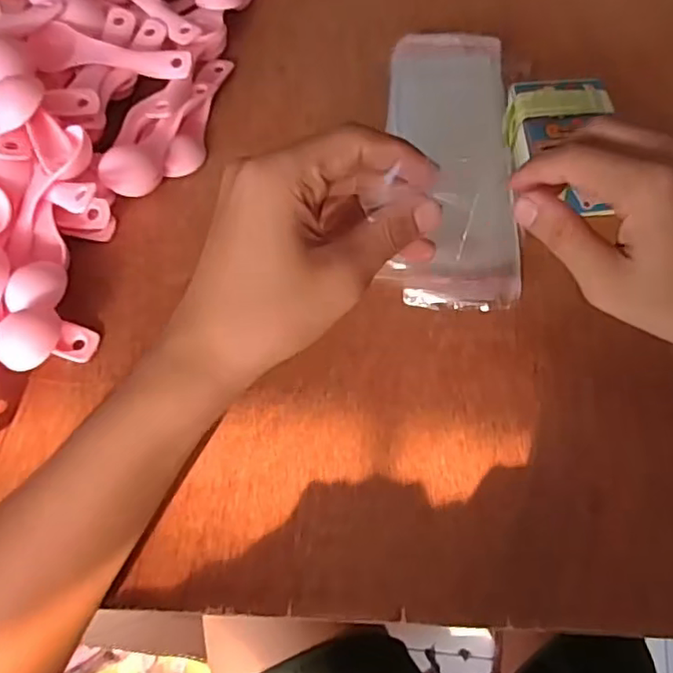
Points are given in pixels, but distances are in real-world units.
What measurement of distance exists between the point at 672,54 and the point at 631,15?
5.1cm

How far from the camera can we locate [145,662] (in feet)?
2.878

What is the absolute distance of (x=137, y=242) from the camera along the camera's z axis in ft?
1.347

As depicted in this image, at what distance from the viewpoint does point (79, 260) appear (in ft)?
1.319

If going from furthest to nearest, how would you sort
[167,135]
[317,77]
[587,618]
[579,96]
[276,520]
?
[317,77], [167,135], [579,96], [276,520], [587,618]

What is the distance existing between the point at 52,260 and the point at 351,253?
216mm

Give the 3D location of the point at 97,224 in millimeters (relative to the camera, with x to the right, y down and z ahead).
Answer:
(-146, -70, 410)

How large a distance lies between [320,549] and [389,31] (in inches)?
15.40

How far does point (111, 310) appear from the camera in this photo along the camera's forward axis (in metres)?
0.388

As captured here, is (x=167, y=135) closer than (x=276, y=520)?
No

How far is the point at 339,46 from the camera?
481 millimetres

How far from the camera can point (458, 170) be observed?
15.88 inches

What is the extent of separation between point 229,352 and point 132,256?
0.192m

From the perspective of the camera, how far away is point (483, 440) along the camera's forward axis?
31.9 cm

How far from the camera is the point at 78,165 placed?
39.3cm

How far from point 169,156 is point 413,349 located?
0.687 feet

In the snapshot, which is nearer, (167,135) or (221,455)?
(221,455)

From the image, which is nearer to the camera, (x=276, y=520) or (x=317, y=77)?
(x=276, y=520)

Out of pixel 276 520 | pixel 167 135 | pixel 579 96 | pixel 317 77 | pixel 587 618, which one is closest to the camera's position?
pixel 587 618

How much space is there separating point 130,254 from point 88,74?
5.42 inches

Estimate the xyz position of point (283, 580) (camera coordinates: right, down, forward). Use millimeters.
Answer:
(-23, 117, 298)

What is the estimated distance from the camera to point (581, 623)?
0.894 feet

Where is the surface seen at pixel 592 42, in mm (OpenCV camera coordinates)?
(198, -227, 449)
